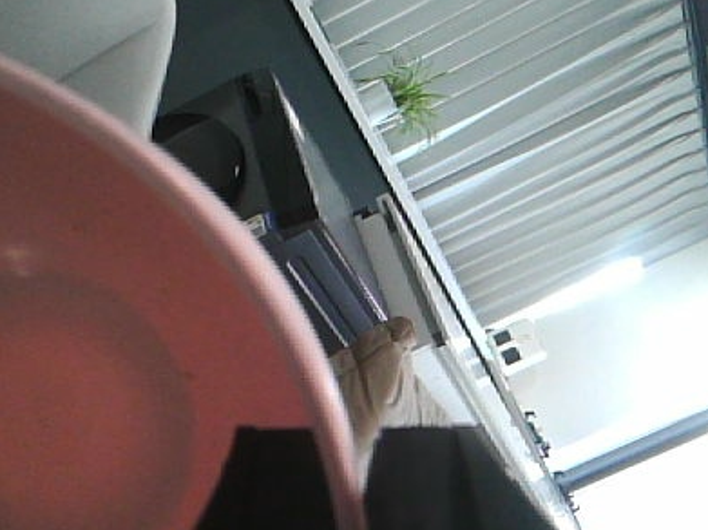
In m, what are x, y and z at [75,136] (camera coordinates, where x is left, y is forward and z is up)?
(0.042, 0.134, 0.019)

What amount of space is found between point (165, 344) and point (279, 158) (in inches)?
74.53

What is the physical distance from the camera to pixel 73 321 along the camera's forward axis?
166 mm

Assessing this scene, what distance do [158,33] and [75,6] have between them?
100 mm

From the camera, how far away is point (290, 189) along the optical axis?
6.437ft

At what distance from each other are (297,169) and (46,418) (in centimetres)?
185.5

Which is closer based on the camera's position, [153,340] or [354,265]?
[153,340]

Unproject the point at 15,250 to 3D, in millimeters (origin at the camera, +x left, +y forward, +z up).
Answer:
(61, 161, 3)

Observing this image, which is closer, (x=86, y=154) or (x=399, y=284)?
(x=86, y=154)

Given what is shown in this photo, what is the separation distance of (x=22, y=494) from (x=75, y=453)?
0.014 meters

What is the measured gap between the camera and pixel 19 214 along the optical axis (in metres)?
0.154

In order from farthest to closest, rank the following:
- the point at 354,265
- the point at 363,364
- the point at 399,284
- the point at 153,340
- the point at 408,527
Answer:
the point at 399,284
the point at 354,265
the point at 363,364
the point at 153,340
the point at 408,527

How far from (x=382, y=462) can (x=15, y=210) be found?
83 mm

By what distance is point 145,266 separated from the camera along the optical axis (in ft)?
0.506

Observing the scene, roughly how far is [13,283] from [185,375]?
0.120 ft

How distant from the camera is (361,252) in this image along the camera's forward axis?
238.0 cm

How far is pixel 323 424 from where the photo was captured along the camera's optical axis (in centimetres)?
10.8

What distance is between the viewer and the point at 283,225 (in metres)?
1.887

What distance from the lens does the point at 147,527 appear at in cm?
16.8

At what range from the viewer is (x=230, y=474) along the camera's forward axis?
0.107 metres

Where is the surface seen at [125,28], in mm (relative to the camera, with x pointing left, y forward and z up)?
(268, 1043, 279)

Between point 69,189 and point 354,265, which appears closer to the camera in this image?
point 69,189

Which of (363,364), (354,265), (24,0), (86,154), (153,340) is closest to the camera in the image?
(86,154)
